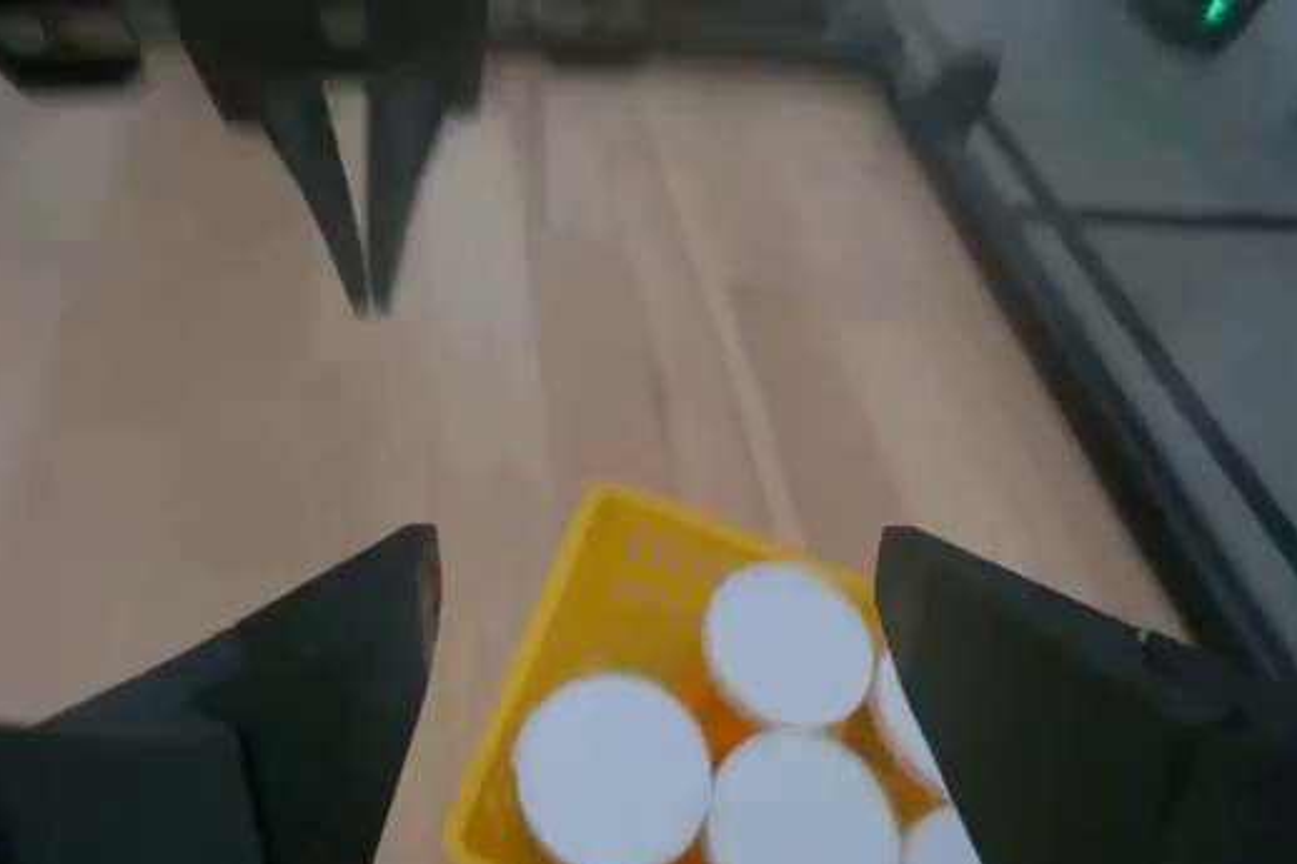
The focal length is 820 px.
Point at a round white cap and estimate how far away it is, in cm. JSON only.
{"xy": [789, 652], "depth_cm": 21.0}
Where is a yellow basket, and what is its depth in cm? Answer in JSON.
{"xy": [644, 559], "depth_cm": 25.4}
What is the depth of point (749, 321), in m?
0.38
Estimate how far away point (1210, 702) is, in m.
0.06
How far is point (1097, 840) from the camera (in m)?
0.07
